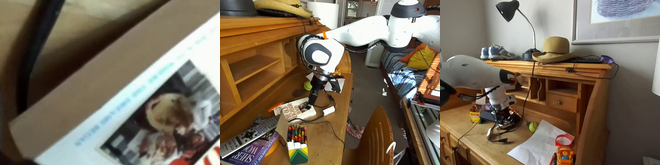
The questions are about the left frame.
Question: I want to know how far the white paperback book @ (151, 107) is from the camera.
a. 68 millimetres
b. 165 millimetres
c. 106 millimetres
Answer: b.

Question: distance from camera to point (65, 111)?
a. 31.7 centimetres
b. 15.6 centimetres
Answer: b.

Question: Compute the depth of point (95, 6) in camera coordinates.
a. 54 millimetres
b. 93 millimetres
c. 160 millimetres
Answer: c.

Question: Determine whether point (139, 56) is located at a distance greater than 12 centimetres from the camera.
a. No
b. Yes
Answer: b.

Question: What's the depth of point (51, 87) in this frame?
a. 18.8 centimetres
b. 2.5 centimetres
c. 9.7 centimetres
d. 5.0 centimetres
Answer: a.

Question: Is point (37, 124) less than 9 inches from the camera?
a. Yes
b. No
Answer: a.

